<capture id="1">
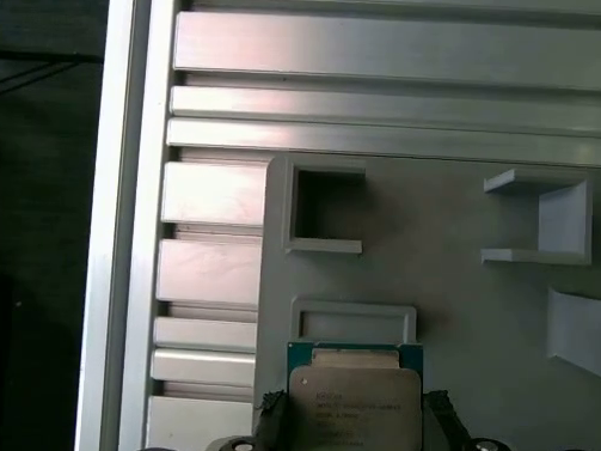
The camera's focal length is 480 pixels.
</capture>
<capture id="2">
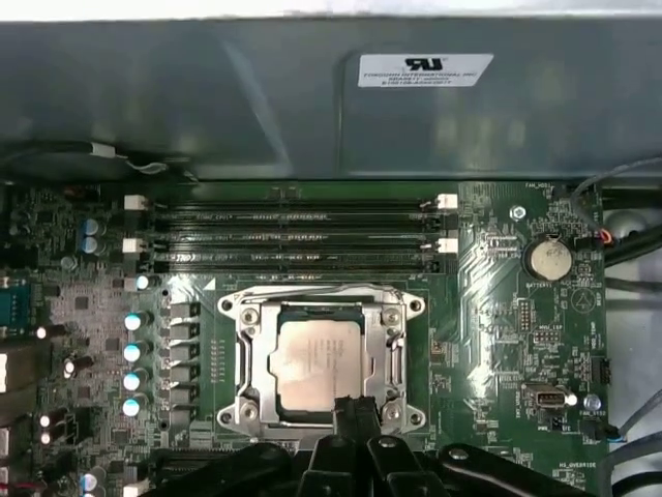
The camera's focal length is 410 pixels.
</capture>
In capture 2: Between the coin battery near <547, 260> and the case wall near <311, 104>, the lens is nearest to the case wall.
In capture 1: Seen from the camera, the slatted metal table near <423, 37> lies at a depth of twenty-four centimetres.
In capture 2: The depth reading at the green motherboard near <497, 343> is twenty centimetres.
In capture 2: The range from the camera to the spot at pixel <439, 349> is twenty centimetres.
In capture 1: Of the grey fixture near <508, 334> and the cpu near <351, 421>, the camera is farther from the grey fixture.
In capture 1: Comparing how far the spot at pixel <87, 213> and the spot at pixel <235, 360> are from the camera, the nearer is the spot at pixel <235, 360>.
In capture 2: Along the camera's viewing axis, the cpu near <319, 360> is twenty centimetres out.
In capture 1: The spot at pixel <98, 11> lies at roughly one hundred sixteen centimetres from the camera.
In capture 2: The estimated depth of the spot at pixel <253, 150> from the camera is seventeen centimetres.
